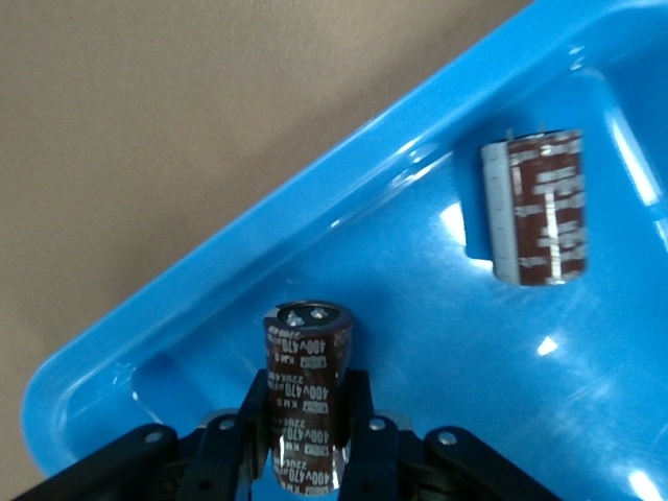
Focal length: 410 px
How far is the tray near (418, 314) away from the point near (538, 207)?
6.0 cm
How far is the tray near (418, 314) from where the picture was taken?
15.7 cm
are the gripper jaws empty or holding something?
They're holding a brown cylindrical part.
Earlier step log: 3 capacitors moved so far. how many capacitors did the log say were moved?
3 capacitors
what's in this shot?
A black gripper holds a brown cylindrical capacitor over a blue plastic tray, with another brown capacitor further up in the tray.
the depth at the point near (538, 207)?
11.9 cm
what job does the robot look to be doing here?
Picking or placing capacitors
